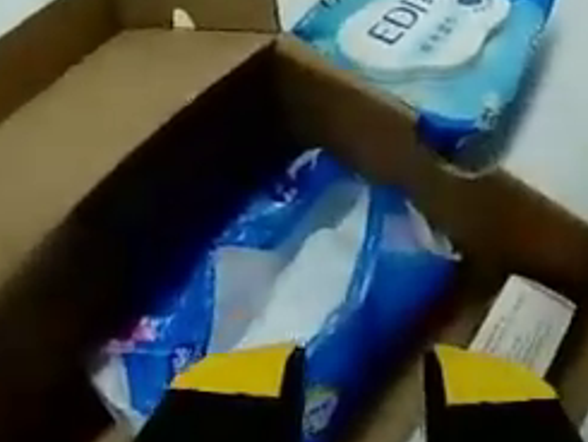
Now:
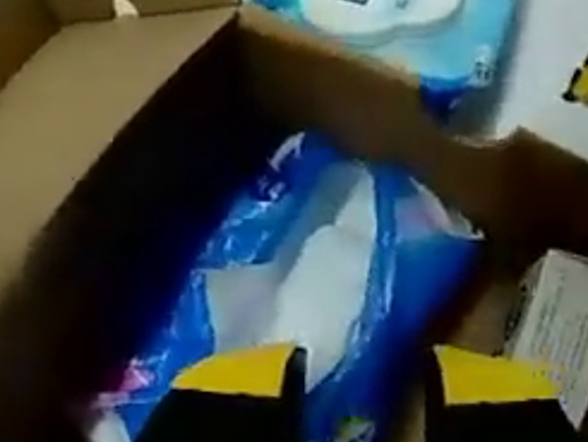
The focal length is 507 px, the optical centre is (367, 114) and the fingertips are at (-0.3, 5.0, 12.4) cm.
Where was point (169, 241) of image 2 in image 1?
[189, 225]
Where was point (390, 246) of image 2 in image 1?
[373, 251]
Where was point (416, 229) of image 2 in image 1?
[401, 243]
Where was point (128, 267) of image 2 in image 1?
[150, 240]
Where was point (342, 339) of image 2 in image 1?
[321, 322]
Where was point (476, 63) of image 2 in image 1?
[484, 108]
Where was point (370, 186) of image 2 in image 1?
[367, 201]
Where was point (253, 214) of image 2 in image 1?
[267, 212]
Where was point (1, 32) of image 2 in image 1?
[67, 25]
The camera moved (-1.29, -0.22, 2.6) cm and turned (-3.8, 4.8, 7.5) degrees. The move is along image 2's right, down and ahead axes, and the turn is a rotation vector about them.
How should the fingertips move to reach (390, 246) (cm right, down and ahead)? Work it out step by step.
Same point in image 1: (373, 251)
Lens distortion: small
Corrected for the turn = (373, 251) rotated by (3.8, -4.8, -7.5) degrees = (346, 217)
Shift in x = 346 - 390 = -44 px
Pixels from centre = 346 - 367 = -21 px
Depth = (focal length * move right - pixels from centre * move ahead) / shift = (507 * (-1.29) - (-21) * 2.6) / (-44) = (-654.03 - (-54.6)) / (-44) = -599.43 / (-44) = 13.6 cm
Right of the camera = (x - centre x) * depth / focal length = (390 - 367) * 13.6 / 507 = 0.6 cm
Down from the camera = (y - centre y) * depth / focal length = (246 - 114) * 13.6 / 507 = 3.5 cm
From the fingertips = (right, down, depth) - fingertips = (0.6, 3.5, 13.6) - (-0.3, 5.0, 12.4) = (0.9, -1.5, 1.2) cm
Would the fingertips close on that exact spot? maybe
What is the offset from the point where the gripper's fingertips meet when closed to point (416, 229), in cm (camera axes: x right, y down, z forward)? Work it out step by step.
Same point in image 1: (401, 243)
Lens distortion: small
Corrected for the turn = (401, 243) rotated by (3.8, -4.8, -7.5) degrees = (372, 205)
Shift in x = 372 - 416 = -44 px
Pixels from centre = 372 - 367 = 5 px
Depth = (focal length * move right - pixels from centre * move ahead) / shift = (507 * (-1.29) - 5 * 2.6) / (-44) = (-654.03 - 13) / (-44) = -667.03 / (-44) = 15.2 cm
Right of the camera = (x - centre x) * depth / focal length = (416 - 367) * 15.2 / 507 = 1.5 cm
Down from the camera = (y - centre y) * depth / focal length = (229 - 114) * 15.2 / 507 = 3.4 cm
From the fingertips = (right, down, depth) - fingertips = (1.5, 3.4, 15.2) - (-0.3, 5.0, 12.4) = (1.8, -1.6, 2.8) cm
Would the fingertips close on that exact spot? no
